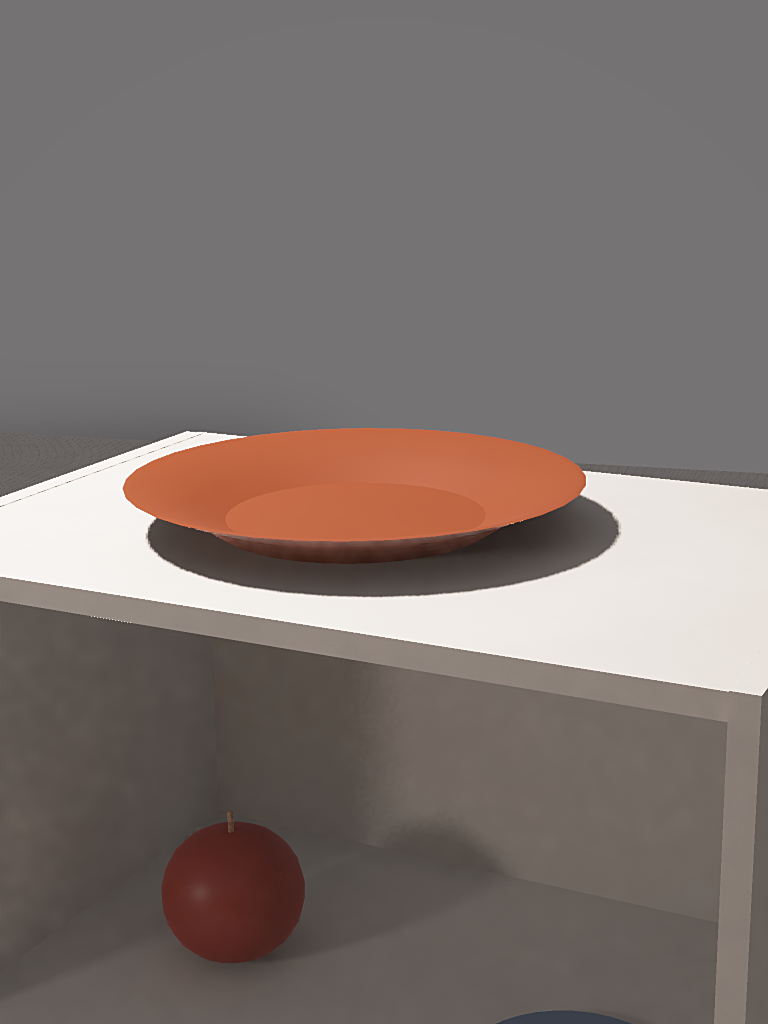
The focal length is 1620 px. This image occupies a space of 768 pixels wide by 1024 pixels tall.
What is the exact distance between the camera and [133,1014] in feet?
2.33

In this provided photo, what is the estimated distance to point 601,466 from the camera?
5210mm

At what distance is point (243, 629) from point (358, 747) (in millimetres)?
299

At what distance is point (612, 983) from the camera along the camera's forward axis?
72.9 centimetres

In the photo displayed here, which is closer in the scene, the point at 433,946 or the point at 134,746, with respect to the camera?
the point at 433,946

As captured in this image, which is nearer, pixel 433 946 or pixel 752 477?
pixel 433 946

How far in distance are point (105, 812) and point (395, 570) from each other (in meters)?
0.27

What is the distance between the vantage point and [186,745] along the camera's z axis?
2.844 ft

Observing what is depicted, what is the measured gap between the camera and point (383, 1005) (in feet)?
2.34

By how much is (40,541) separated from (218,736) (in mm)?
265

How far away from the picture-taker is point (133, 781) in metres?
0.83

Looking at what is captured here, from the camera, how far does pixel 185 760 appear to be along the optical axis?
2.847 feet

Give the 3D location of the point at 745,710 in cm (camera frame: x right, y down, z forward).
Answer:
(10.9, 6.0, 48.7)

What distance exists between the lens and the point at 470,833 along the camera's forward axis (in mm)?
832

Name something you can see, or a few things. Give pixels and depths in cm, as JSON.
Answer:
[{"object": "plate", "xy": [354, 491], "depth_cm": 71.2}]

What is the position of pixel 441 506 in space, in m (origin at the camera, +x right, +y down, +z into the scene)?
(0.024, -0.002, 0.685)

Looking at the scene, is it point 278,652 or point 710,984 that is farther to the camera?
point 278,652

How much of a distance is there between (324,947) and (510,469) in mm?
244
